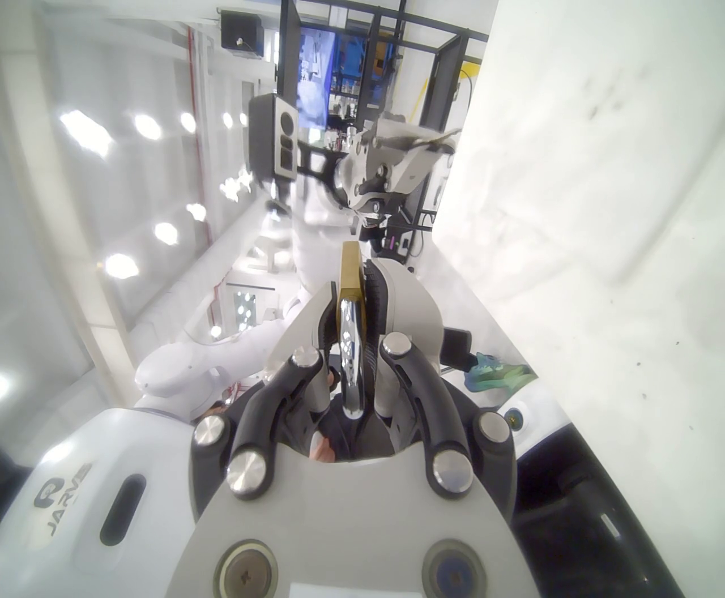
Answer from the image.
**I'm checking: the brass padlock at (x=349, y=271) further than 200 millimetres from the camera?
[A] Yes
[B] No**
[B] No

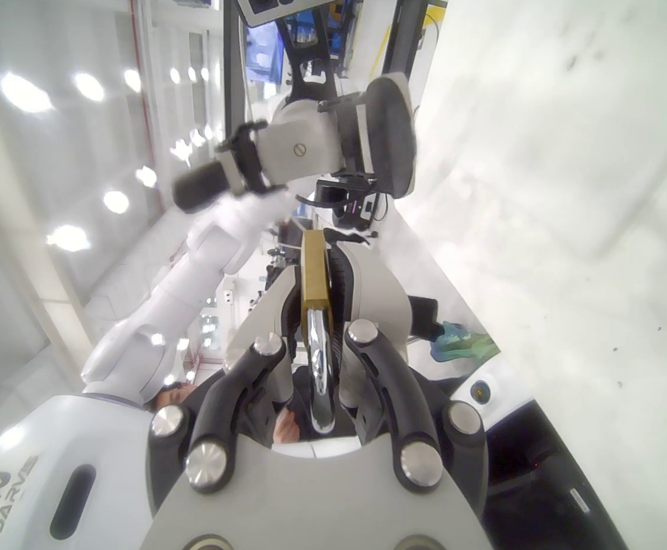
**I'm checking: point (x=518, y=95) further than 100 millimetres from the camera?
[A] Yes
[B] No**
[A] Yes

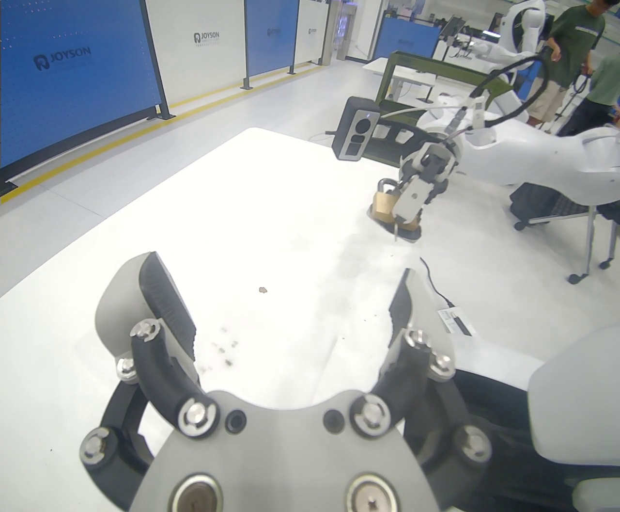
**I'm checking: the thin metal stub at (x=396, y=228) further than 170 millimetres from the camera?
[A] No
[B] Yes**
[B] Yes

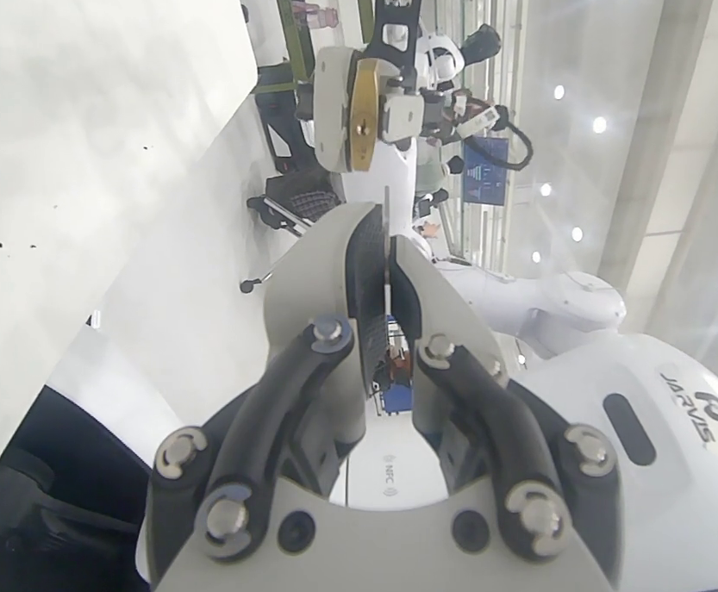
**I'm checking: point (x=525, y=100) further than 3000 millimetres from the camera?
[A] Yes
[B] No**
[A] Yes

